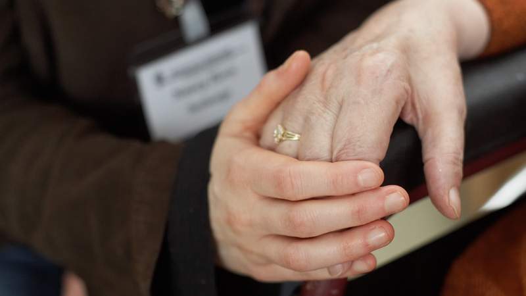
A ruler laid along the white id card at x=200, y=82 would read about 9.0 cm.
Looking through the camera, the white id card at x=200, y=82 is about 49.8 cm away.
